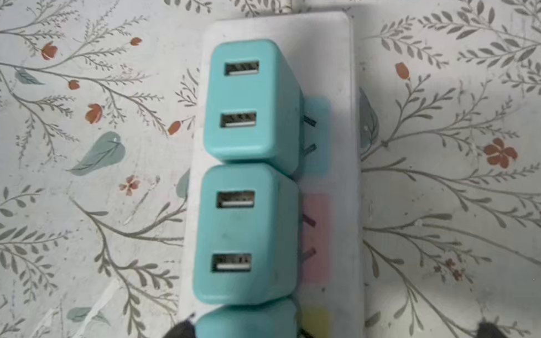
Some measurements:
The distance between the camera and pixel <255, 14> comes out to 222 mm.
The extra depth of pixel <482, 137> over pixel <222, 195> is 46 mm.
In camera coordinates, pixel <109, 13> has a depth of 251 mm.
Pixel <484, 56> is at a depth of 178 mm.
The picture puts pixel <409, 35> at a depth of 192 mm.
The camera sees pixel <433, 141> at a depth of 180 mm.
